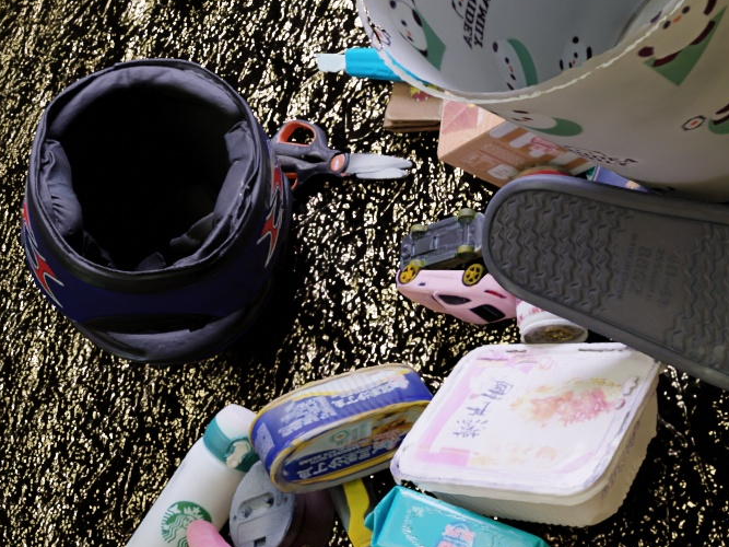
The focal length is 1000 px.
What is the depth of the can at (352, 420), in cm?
78.4
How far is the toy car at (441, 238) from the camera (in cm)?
84.7
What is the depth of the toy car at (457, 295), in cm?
80.7
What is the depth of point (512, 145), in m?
0.747
